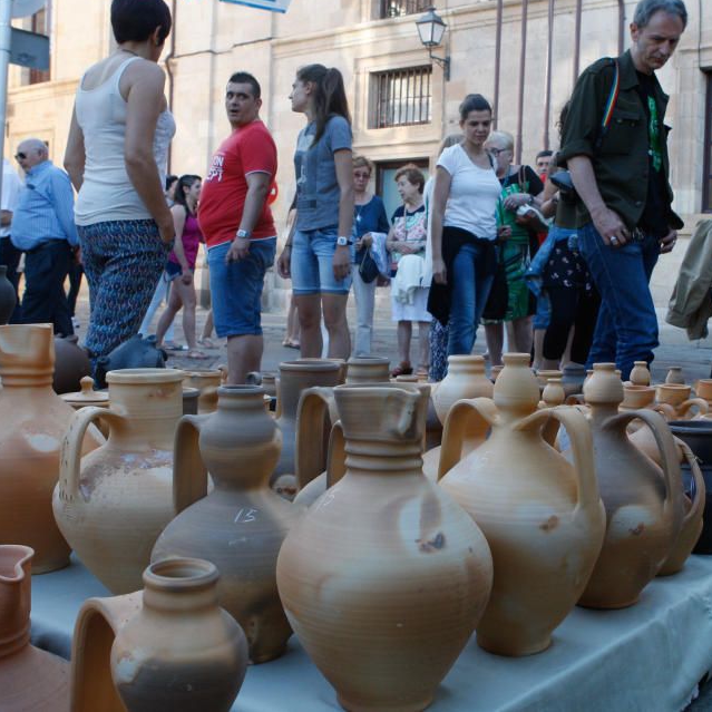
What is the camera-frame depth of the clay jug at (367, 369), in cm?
188.7
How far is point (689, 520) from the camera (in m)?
2.035
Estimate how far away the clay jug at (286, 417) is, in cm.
206.0
